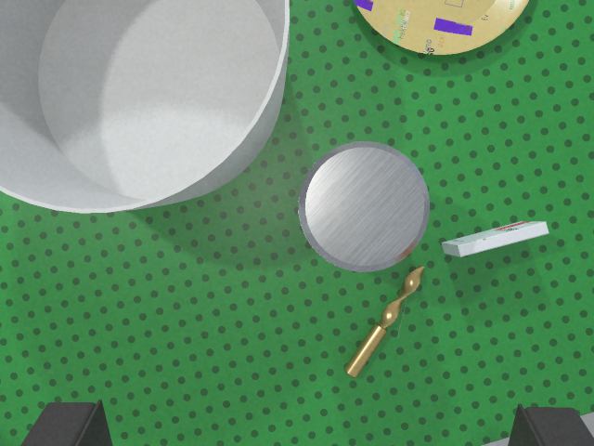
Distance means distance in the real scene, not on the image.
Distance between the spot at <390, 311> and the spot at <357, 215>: 5.1 in
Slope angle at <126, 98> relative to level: 0°
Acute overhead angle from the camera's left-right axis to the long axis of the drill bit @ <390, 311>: 56°
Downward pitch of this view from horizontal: 88°
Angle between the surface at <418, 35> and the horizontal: 23°
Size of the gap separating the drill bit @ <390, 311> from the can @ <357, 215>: 1.1 in
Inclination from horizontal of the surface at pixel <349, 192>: 0°
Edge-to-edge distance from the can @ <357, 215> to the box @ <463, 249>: 1.5 in
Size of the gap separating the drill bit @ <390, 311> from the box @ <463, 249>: 0.8 in
